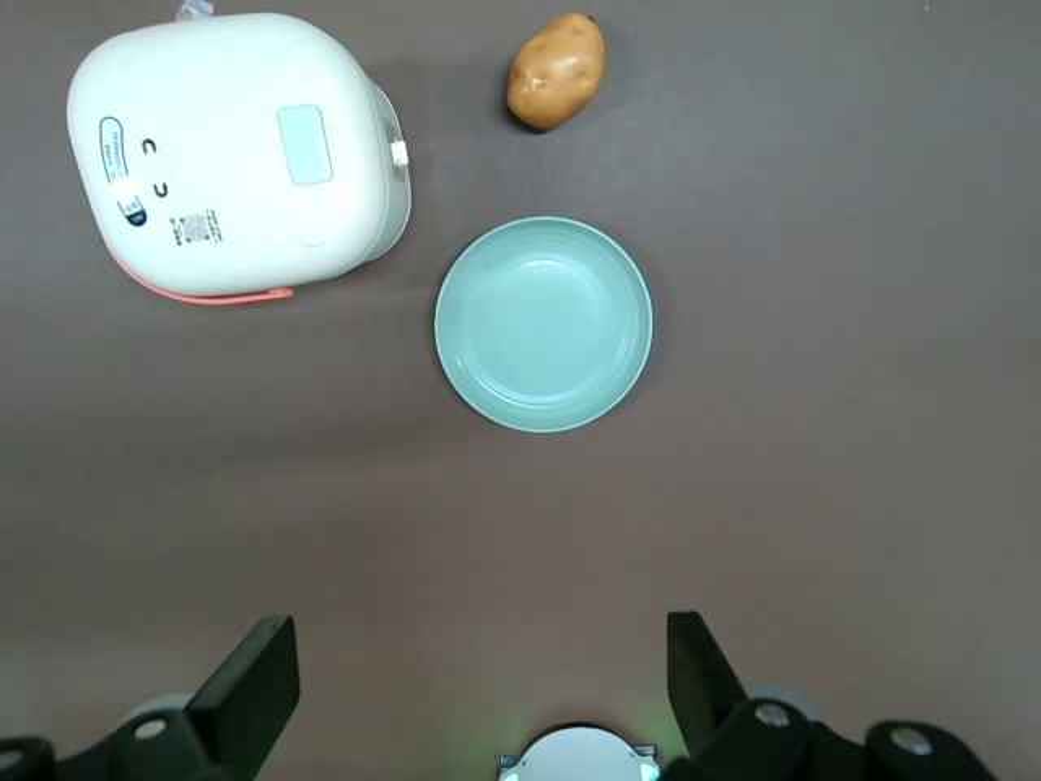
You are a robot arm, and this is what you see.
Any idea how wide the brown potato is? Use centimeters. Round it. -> 9
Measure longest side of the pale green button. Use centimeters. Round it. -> 4
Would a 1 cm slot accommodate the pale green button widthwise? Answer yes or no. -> no
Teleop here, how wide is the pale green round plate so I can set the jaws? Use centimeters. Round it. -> 20
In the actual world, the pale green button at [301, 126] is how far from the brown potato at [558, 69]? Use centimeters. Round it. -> 22
